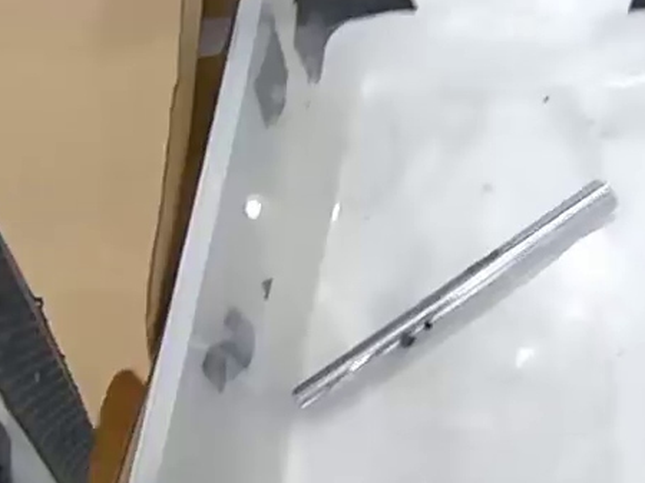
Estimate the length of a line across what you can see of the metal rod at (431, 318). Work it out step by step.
Real size ≈ 15.5 cm
Edge pixels: (303, 408), (612, 192)
Apparent size = √((612 - 303)² + (408 - 192)²) = 377 px
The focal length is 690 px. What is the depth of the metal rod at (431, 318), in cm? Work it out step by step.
Depth = focal length × real size / apparent size = 690 × 15.5 / 377 = 28.4 cm
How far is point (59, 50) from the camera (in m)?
0.310
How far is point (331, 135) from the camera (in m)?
0.319
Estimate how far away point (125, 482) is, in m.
0.217
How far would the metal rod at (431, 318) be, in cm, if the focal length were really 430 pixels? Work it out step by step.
Depth = focal length × real size / apparent size = 430 × 15.5 / 377 = 17.7 cm
